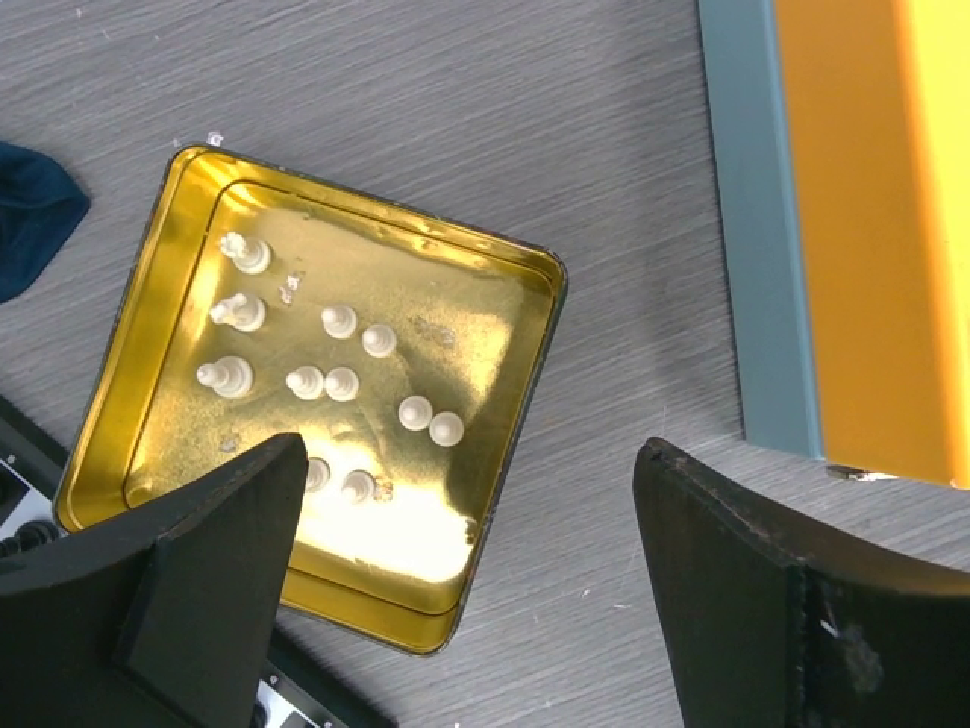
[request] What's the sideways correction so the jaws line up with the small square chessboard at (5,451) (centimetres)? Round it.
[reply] 22 centimetres left.
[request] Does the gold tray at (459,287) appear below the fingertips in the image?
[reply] Nope.
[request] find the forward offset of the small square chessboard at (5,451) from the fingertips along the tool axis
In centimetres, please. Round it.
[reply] 8 centimetres.
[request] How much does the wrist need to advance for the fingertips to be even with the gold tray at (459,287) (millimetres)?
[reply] 148 millimetres.
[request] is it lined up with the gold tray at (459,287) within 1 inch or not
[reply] Nope.
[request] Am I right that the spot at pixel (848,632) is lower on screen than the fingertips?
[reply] Yep.
